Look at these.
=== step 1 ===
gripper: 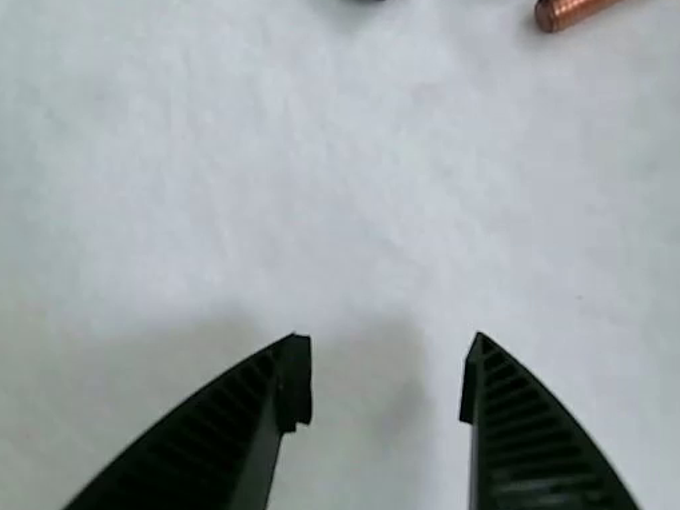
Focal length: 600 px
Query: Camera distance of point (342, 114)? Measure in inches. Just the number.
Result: 5.8
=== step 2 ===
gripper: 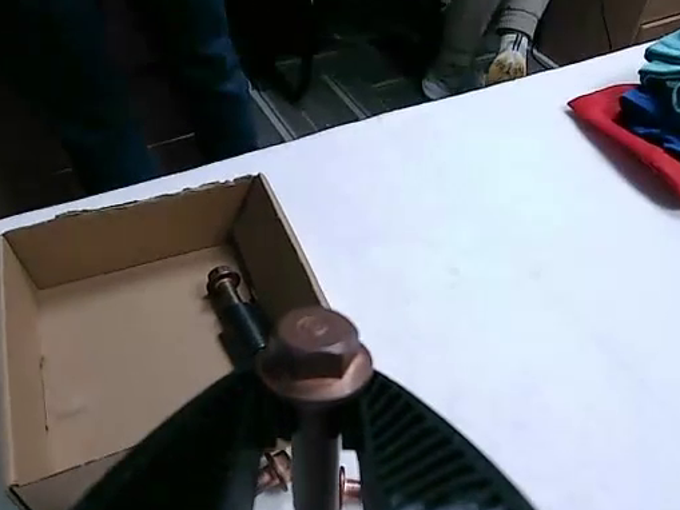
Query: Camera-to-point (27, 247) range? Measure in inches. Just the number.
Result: 13.4
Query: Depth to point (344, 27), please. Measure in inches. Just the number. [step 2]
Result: 79.3
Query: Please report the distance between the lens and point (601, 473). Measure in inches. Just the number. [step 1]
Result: 3.5
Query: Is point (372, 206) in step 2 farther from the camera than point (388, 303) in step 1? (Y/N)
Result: Y.
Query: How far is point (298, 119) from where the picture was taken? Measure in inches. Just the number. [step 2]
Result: 64.7
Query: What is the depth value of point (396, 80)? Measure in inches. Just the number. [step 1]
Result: 5.9
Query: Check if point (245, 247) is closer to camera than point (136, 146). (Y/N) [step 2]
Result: Y.
